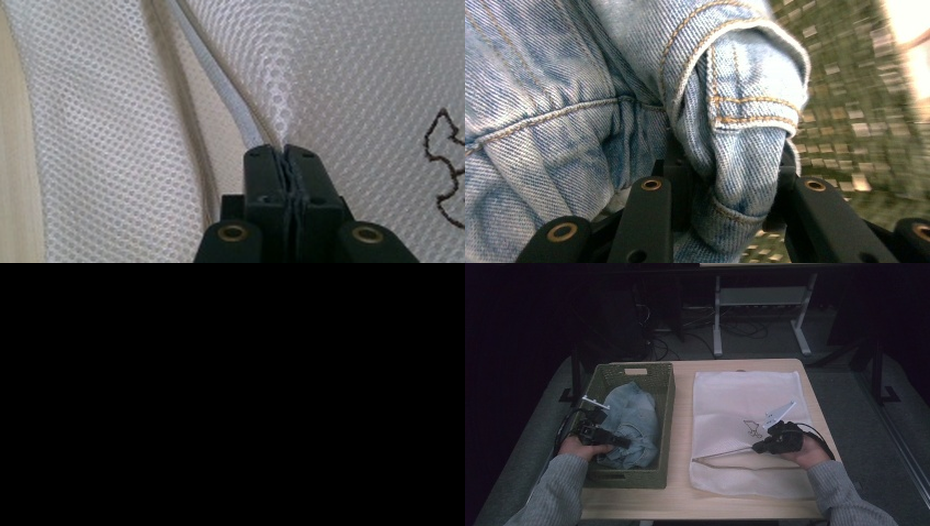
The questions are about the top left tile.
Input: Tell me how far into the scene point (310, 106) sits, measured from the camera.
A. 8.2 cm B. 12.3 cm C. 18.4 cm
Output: B.
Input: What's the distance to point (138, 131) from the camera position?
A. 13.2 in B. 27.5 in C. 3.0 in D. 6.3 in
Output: D.
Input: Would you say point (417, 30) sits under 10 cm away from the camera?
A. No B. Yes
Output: A.
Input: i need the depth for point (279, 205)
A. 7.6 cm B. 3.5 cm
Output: A.
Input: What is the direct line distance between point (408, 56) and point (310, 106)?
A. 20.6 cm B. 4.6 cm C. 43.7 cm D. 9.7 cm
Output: B.
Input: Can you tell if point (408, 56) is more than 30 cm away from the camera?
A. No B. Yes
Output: A.
